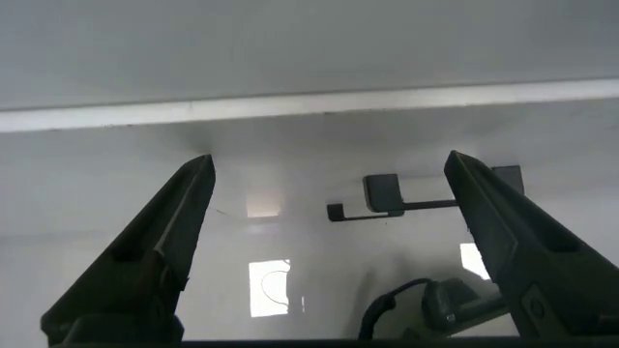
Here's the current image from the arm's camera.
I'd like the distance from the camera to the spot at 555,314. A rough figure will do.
73 mm
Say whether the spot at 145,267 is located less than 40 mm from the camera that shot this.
no
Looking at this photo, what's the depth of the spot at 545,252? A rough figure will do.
78 mm
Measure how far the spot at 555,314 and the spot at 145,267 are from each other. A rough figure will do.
99 mm
